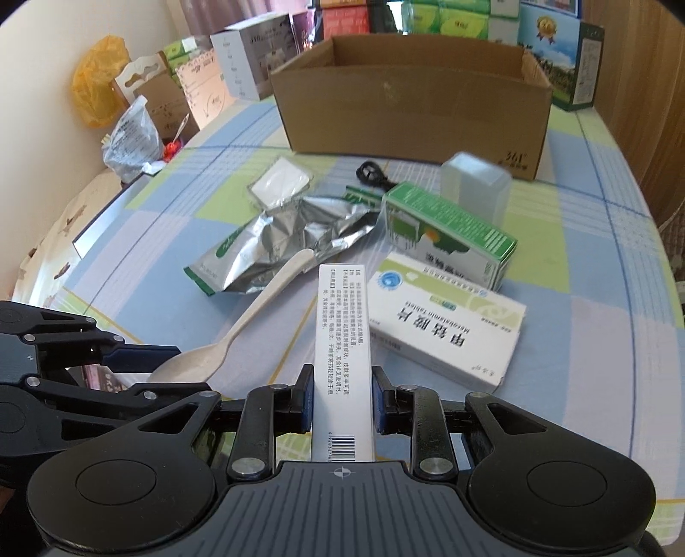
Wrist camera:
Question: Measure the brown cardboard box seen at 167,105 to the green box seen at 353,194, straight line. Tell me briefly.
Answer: Approximately 120.6 centimeters.

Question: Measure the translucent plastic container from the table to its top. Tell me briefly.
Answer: It's 8.3 centimeters tall.

